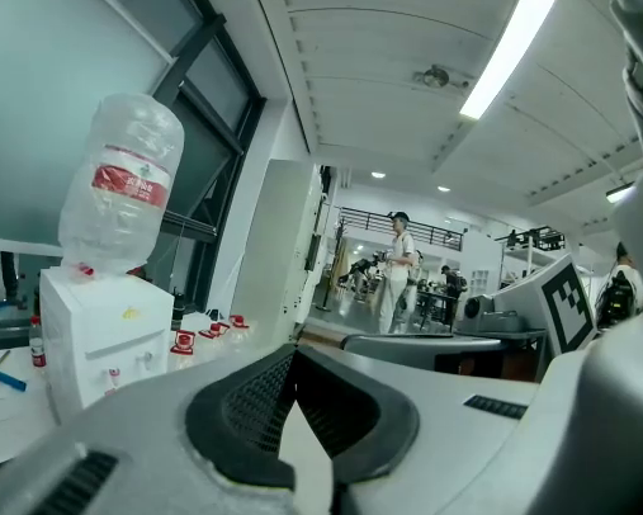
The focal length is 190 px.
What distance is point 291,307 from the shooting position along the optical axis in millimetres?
1719

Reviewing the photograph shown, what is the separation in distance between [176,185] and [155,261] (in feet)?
2.36

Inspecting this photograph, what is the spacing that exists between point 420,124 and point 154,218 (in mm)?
2735

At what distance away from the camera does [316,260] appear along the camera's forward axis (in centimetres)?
211.9

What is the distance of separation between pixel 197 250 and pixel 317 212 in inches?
51.86

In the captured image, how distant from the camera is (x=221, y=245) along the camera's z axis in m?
1.50

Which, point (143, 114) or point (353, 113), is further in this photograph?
point (353, 113)

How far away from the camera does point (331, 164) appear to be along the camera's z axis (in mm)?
2823

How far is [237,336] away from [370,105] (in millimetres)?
2673

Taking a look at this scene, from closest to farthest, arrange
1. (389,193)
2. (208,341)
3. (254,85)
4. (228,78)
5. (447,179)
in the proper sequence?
(208,341) < (228,78) < (254,85) < (447,179) < (389,193)

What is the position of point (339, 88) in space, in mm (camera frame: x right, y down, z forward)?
(254, -1825, 1676)

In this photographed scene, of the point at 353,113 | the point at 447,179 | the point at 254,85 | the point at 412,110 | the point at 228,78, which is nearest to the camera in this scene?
the point at 228,78

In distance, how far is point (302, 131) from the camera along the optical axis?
2258 millimetres

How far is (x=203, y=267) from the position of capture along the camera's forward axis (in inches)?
58.07

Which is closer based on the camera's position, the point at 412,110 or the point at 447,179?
the point at 412,110

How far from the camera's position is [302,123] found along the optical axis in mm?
2092

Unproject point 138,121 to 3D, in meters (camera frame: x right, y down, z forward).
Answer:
(-0.391, -0.306, 0.249)

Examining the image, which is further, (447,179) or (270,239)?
(447,179)

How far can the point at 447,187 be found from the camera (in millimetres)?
2634

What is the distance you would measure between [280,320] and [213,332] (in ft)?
1.90

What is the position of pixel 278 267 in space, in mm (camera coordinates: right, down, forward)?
(-330, 75, 1445)

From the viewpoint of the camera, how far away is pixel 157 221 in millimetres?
404
